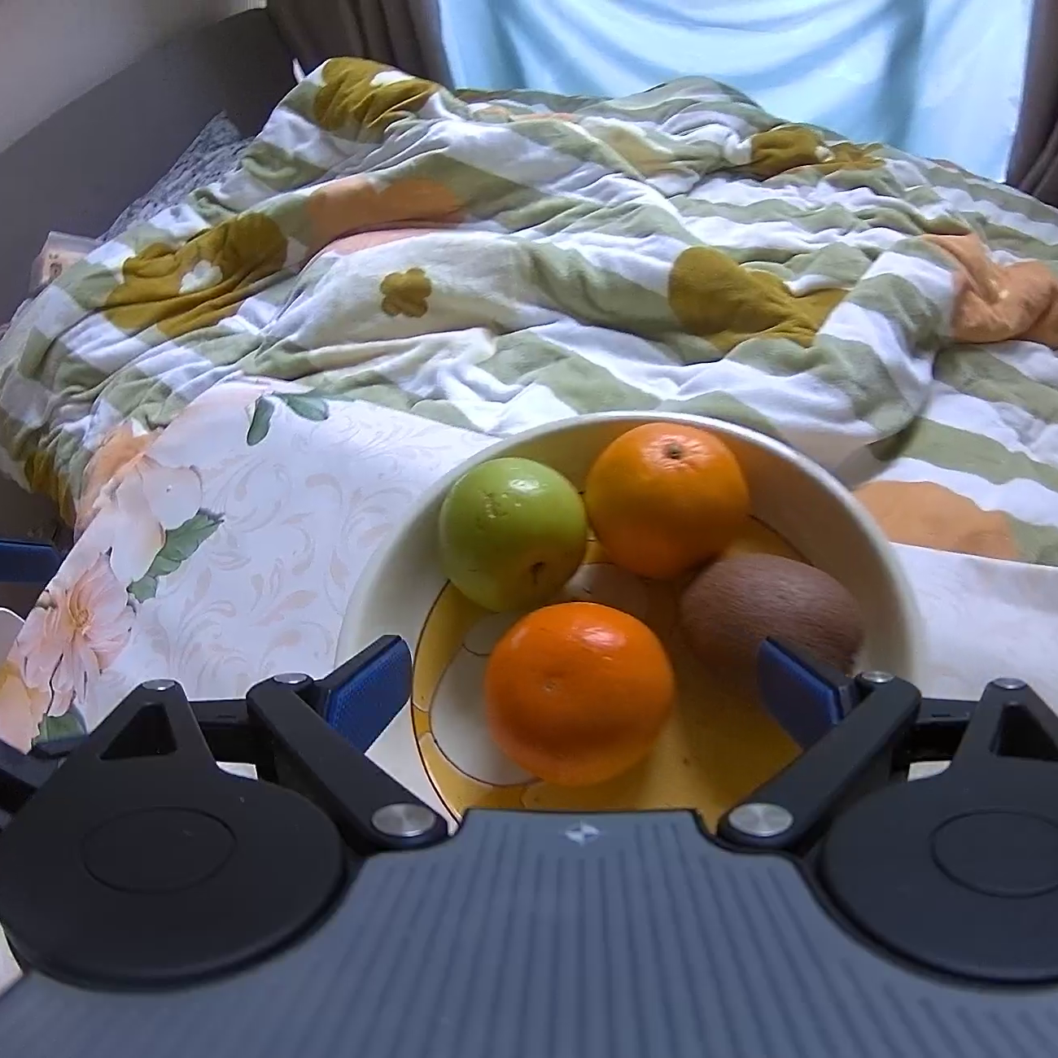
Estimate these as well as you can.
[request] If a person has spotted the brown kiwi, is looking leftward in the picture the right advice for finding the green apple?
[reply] yes
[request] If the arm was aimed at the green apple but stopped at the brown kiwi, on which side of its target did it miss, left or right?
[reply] right
